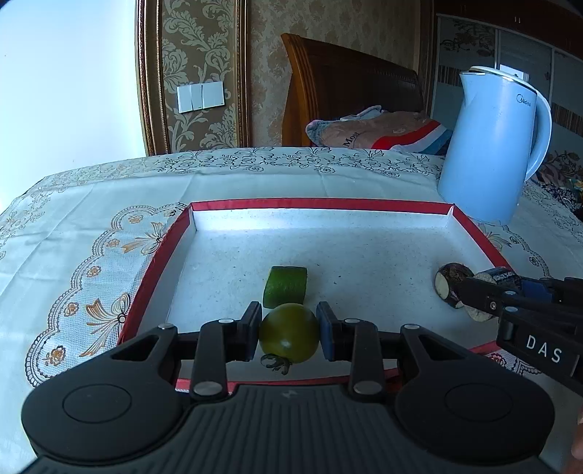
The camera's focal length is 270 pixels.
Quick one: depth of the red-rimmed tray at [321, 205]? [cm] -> Approximately 29.1 centimeters.
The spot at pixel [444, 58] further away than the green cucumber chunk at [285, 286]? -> Yes.
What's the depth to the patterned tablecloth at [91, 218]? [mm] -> Approximately 320 millimeters.
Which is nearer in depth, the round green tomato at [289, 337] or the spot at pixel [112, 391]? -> The spot at pixel [112, 391].
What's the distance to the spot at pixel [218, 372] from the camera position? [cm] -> Approximately 6.7 centimeters.
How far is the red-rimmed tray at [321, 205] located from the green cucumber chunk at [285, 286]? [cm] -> Approximately 12.7 centimeters.
